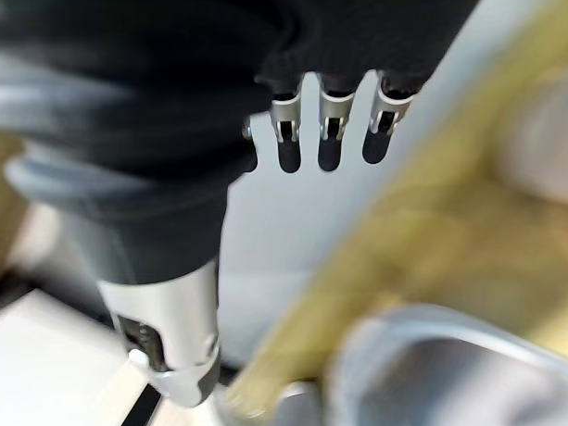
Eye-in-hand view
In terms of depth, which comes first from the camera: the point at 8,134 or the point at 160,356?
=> point at 160,356
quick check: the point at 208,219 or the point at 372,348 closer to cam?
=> point at 208,219
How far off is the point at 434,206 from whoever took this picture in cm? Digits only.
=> 24
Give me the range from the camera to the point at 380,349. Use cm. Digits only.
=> 19
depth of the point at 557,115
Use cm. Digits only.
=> 21
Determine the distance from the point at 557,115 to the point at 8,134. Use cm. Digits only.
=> 43
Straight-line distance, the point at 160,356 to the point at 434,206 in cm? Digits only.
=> 23
